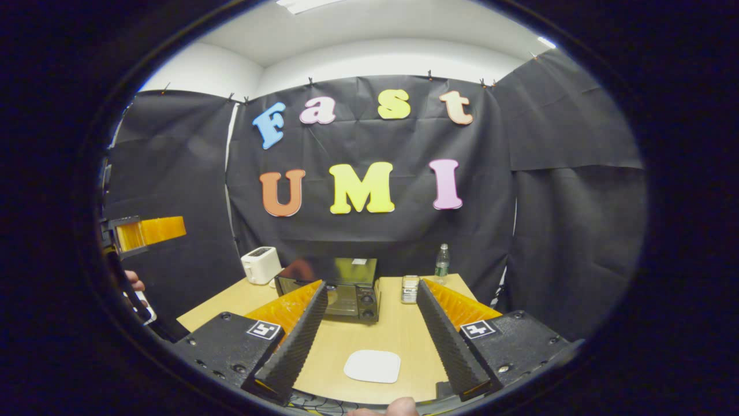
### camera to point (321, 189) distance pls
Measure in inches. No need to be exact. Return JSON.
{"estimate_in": 40}

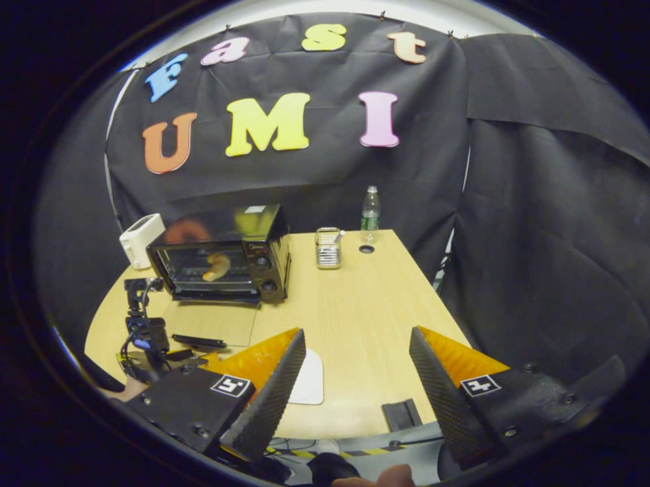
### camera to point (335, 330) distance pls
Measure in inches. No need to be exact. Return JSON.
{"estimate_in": 17}

